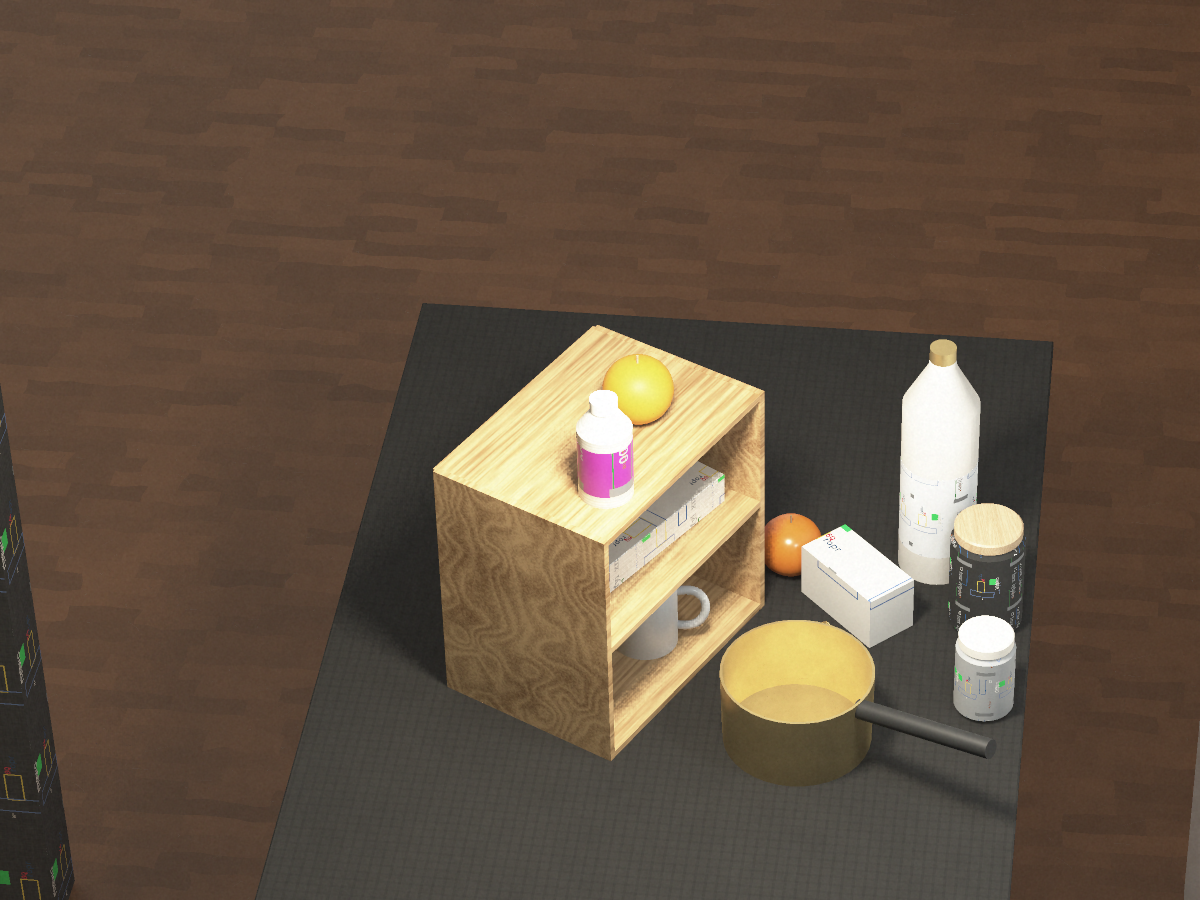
**Question:** I want to know how far the bottle at <605, 453> is from the camera. Roughly is fine. Reply in plain English.
**Answer:** It's about 425 cm away.

**Question:** I want to know how far the jar at <986, 565> is from the camera. Roughly is fine. Reply in plain English.
**Answer:** It's about 451 cm away.

**Question:** I want to know how far the surface at <569, 476> is from the camera. Roughly is fine. Reply in plain English.
**Answer:** It's about 434 cm away.

**Question:** I want to know how far the surface at <973, 751> is from the camera. Roughly is fine. Reply in plain English.
**Answer:** It's about 428 cm away.

**Question:** I want to know how far the surface at <276, 122> is from the camera. Roughly is fine. Reply in plain English.
**Answer:** It's about 712 cm away.

**Question:** I want to know how far the surface at <852, 583> is from the camera. Roughly is fine. Reply in plain English.
**Answer:** It's about 457 cm away.

**Question:** Let me know the depth of the surface at <515, 561>. Roughly is fine. Reply in plain English.
**Answer:** About 436 cm.

**Question:** How far from the camera would you say the surface at <680, 529> is? Roughly is fine. Reply in plain English.
**Answer:** About 449 cm from the camera.

